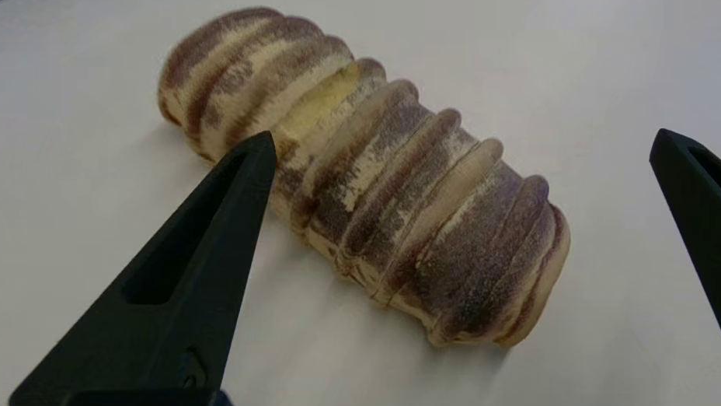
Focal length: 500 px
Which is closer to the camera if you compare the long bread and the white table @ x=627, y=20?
The long bread.

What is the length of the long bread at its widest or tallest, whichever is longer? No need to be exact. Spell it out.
Fifteen centimetres.

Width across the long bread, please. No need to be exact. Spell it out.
Six centimetres.

